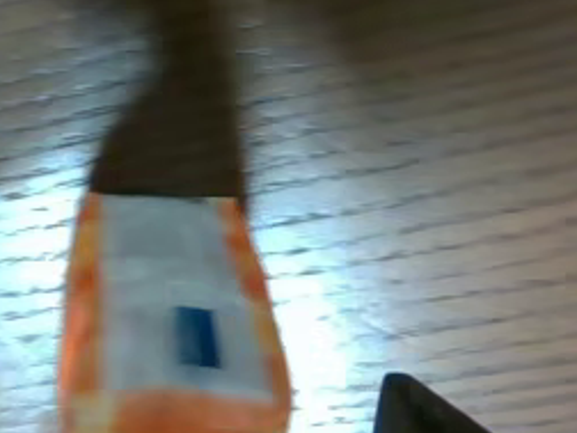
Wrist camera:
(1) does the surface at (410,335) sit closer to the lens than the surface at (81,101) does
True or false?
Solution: false
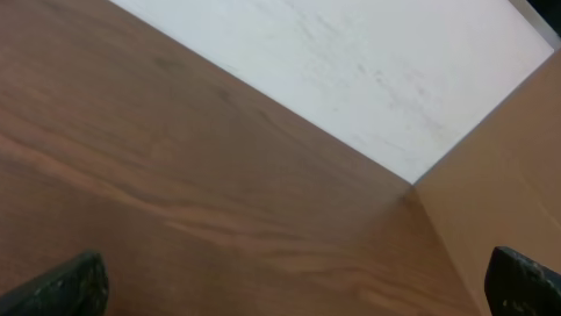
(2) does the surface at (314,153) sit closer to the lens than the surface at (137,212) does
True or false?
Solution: false
